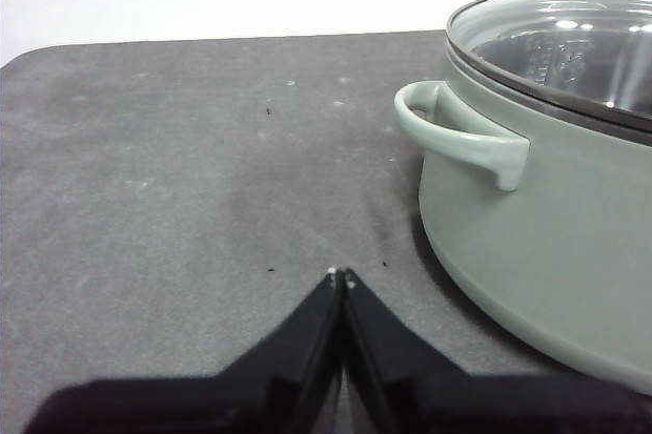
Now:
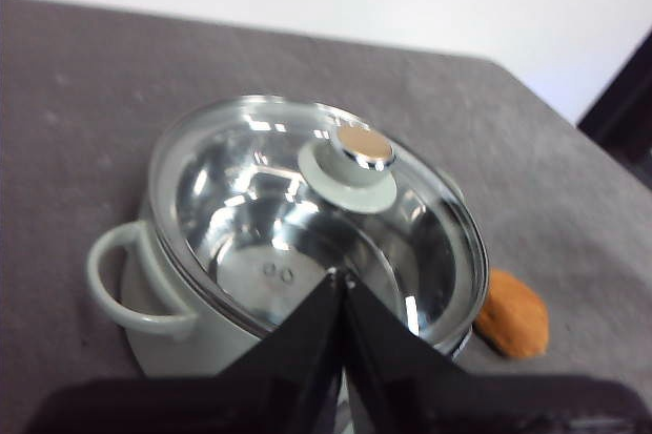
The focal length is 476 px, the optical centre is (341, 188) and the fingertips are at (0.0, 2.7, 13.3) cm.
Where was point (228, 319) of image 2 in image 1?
[585, 128]
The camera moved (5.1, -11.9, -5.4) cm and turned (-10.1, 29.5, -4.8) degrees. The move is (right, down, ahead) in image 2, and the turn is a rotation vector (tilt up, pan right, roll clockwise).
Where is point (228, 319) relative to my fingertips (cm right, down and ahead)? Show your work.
Match in image 1: (585, 128)
Lens distortion: small
Corrected for the turn = (585, 128) rotated by (10.1, -29.5, 4.8) degrees = (331, 60)
Shift in y = 60 − 319 = -259 px
Pixels from centre = 60 − 188 = -128 px
Depth = (focal length × move down − pixels from centre × move ahead) ÷ shift = (476 × (-11.9) − (-128) × (-5.4)) ÷ (-259) = (-5664.4 − 691.2) ÷ (-259) = -6355.6 ÷ (-259) = 24.5 cm
Right of the camera = (x − centre x) × depth ÷ focal length = (228 − 341) × 24.5 ÷ 476 = -5.8 cm
Down from the camera = (y − centre y) × depth ÷ focal length = (319 − 188) × 24.5 ÷ 476 = 6.7 cm
Offset = (right, down, depth) − fingertips = (-5.8, 6.7, 24.5) − (0.0, 2.7, 13.3) = (-5.8, 4.0, 11.2) cm
Would the fingertips close on that exact spot? no
